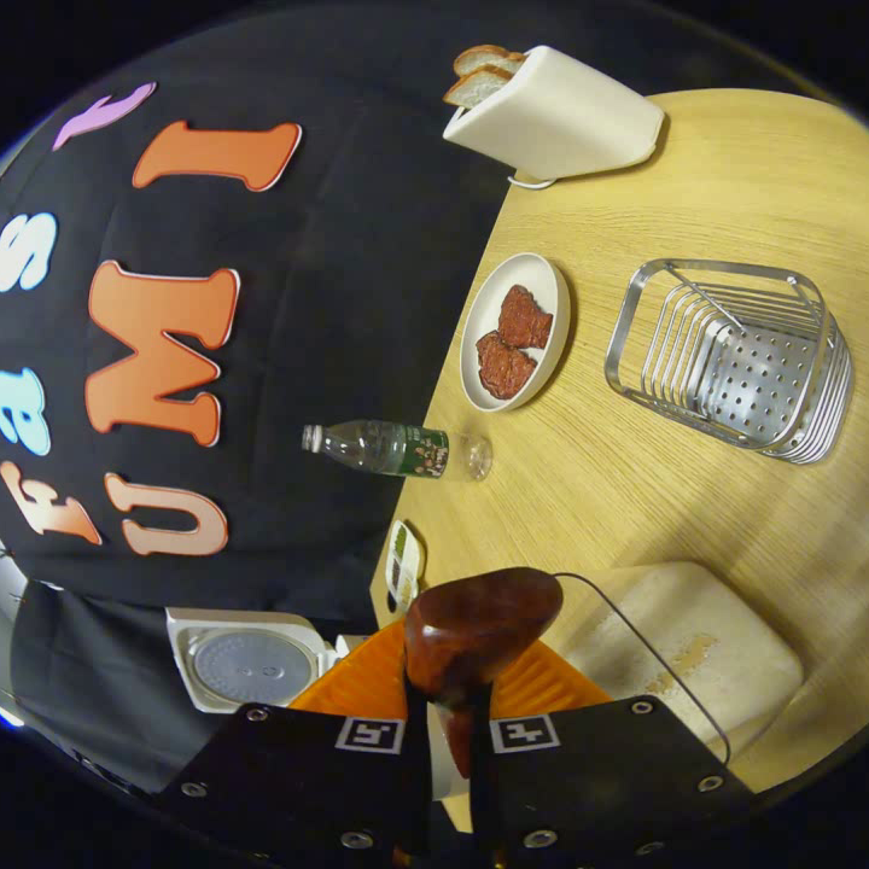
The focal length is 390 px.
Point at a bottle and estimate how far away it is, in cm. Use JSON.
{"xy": [384, 448], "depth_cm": 40.2}
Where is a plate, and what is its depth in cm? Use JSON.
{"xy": [523, 269], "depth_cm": 40.2}
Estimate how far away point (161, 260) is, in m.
0.450
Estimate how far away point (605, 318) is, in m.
0.306
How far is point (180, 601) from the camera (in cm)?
78.4
